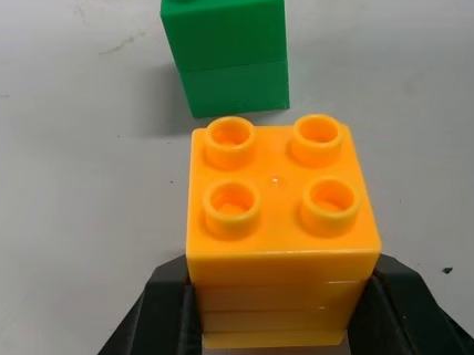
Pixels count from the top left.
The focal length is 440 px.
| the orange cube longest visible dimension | 4.7cm. |
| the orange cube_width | 3.3cm. |
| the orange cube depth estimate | 7.6cm. |
